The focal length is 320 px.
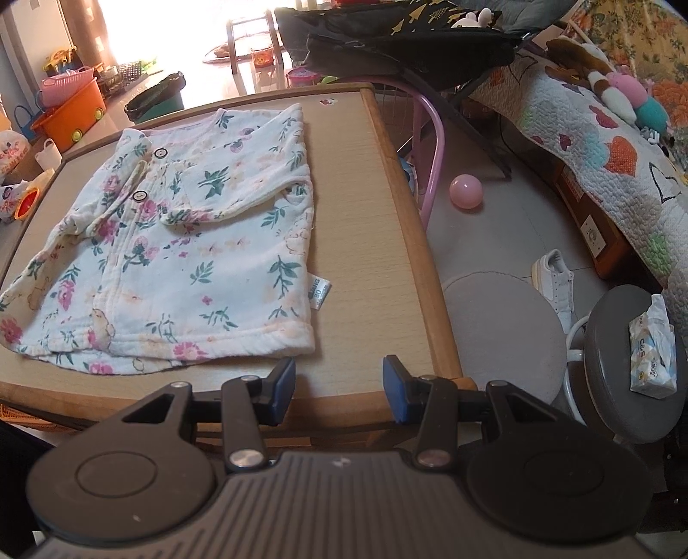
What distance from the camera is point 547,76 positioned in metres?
0.59

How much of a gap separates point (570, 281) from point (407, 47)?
0.65m

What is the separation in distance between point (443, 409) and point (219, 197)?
23.4cm

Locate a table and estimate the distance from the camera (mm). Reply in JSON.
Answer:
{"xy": [409, 240], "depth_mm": 218}

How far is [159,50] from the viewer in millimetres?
1971

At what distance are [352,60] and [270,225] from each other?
19.39 inches

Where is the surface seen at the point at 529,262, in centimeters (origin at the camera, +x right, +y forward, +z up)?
(50.9, 75.3, 7.1)

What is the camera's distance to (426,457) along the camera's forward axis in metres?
0.06

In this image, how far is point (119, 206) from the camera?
0.802 ft

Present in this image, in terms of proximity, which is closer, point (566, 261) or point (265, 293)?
point (265, 293)

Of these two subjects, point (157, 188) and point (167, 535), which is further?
point (157, 188)

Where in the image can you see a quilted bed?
(602,142)

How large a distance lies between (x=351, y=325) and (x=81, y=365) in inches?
7.82

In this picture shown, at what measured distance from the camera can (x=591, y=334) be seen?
40.4 cm

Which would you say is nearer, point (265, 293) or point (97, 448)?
point (97, 448)

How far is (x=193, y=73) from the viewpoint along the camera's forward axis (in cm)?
167.9

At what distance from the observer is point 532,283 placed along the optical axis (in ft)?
2.37

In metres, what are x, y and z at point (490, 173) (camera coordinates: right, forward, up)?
(0.509, 0.943, 0.391)

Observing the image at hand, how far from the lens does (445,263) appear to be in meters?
0.76

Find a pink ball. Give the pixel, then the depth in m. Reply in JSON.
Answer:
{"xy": [466, 191], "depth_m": 0.802}
